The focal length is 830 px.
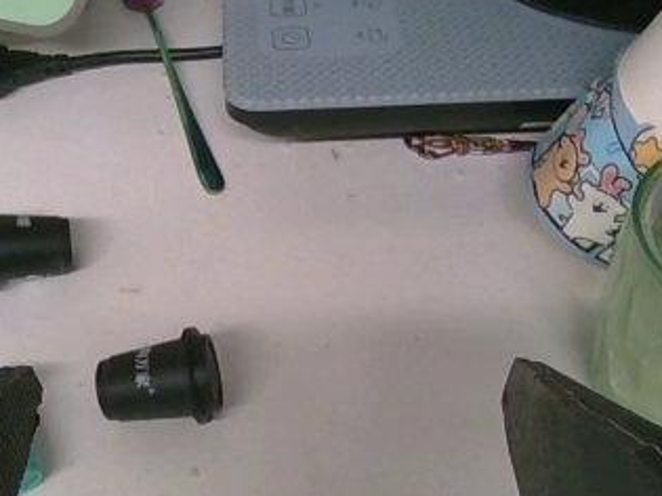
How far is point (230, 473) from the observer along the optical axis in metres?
0.303

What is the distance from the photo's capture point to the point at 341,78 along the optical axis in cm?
37.6

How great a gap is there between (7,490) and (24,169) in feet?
0.970

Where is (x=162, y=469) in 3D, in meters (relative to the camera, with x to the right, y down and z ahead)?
(-0.063, 0.083, 0.303)

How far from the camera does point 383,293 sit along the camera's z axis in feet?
1.181

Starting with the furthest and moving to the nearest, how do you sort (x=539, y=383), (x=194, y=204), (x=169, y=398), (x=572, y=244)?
(x=194, y=204) → (x=572, y=244) → (x=169, y=398) → (x=539, y=383)

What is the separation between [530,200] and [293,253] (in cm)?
11.6

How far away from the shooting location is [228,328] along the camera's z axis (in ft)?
1.130

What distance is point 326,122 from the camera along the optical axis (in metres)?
0.379

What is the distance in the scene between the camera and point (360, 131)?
389mm

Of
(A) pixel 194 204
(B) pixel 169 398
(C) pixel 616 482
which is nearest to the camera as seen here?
(C) pixel 616 482

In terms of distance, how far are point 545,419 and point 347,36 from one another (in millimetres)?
296

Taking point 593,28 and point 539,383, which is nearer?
point 539,383

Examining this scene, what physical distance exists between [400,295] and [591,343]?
81 mm

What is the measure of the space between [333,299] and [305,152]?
0.298ft

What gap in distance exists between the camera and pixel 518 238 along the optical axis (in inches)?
15.06

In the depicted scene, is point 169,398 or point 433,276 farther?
point 433,276

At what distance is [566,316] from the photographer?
1.166ft

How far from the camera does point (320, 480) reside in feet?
0.993

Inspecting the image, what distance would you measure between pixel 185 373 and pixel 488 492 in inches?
4.69

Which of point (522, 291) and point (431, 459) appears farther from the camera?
point (522, 291)

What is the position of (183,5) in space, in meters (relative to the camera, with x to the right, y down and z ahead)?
(-0.088, -0.143, 0.491)

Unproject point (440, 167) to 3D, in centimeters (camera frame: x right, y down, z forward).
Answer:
(5.3, -3.9, 41.0)
